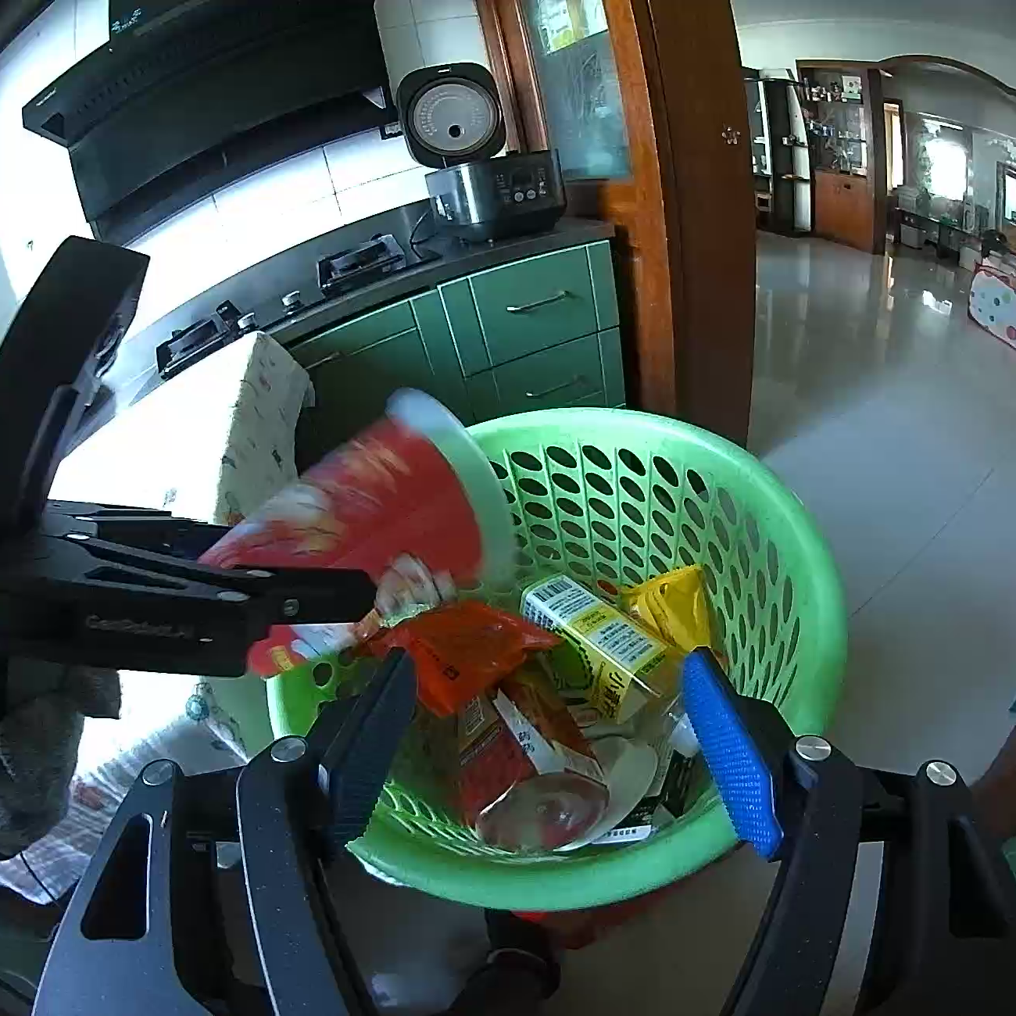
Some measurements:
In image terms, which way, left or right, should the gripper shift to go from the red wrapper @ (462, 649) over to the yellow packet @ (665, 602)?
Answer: right
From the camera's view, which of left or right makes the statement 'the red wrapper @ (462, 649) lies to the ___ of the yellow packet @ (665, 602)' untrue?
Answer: right
